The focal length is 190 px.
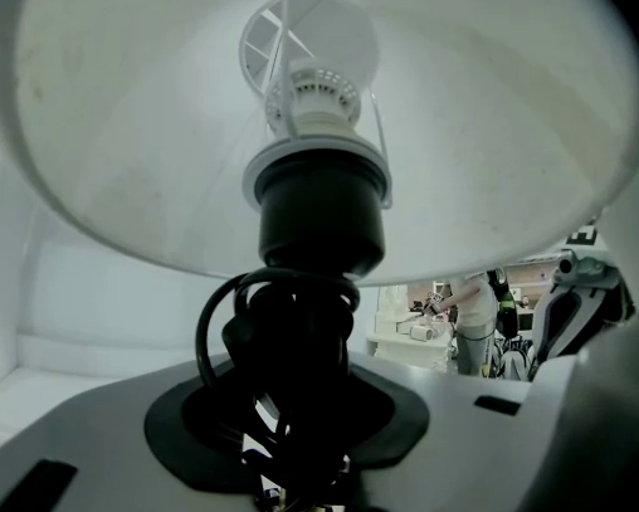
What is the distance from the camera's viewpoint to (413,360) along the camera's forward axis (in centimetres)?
94.8

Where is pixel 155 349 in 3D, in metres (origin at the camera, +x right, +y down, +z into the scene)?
(-0.355, 0.207, 0.296)

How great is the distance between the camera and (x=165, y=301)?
33.8cm

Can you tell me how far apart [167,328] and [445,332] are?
135.5cm

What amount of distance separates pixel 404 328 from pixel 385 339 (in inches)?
6.08

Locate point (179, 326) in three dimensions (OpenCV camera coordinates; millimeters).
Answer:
(-323, 166, 351)

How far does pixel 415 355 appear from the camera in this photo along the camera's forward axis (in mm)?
945

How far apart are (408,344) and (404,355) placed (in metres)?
0.078

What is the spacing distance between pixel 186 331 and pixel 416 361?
43.69 inches

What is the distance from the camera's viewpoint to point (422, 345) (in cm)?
91.6

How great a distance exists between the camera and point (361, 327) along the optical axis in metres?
1.060

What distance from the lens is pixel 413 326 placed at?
3.404 ft

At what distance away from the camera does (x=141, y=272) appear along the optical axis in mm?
306

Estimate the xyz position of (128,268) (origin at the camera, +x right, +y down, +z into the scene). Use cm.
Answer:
(-40.5, 2.3, 28.5)

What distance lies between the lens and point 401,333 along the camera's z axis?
1099 mm

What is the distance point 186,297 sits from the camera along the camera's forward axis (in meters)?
0.379
